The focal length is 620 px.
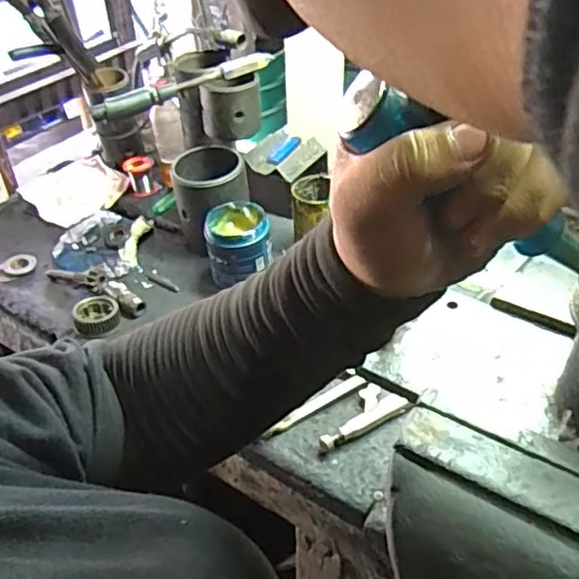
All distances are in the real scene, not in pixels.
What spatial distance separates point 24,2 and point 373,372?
33.48 inches

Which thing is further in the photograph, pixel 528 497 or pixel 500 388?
pixel 500 388

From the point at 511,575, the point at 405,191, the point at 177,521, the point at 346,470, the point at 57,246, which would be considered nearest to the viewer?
the point at 405,191

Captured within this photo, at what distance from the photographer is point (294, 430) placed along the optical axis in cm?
71.4

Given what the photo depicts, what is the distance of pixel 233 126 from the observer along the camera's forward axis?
3.177ft

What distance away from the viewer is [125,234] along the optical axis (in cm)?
103.0

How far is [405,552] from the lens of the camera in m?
0.360

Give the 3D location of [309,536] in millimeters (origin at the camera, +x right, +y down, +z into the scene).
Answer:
(24, 289, 716)

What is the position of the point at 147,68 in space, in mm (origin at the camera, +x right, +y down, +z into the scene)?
(-276, -429, 1234)

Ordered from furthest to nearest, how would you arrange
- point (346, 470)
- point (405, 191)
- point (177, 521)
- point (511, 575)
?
1. point (346, 470)
2. point (511, 575)
3. point (177, 521)
4. point (405, 191)

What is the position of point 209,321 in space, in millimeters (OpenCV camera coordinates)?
(-42, 17, 325)

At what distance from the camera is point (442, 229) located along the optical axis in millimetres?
222

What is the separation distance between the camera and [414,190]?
19.9 centimetres

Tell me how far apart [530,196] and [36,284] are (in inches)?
36.32

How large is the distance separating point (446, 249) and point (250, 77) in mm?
786

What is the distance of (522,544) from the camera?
13.07 inches

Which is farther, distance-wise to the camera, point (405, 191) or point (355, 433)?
point (355, 433)

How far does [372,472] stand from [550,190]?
503mm

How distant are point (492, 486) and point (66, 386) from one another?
0.791 ft

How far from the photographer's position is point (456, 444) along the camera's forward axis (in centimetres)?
37.1

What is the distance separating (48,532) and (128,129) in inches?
40.57

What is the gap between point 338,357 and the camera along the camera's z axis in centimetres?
30.5

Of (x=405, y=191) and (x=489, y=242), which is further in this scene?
(x=489, y=242)
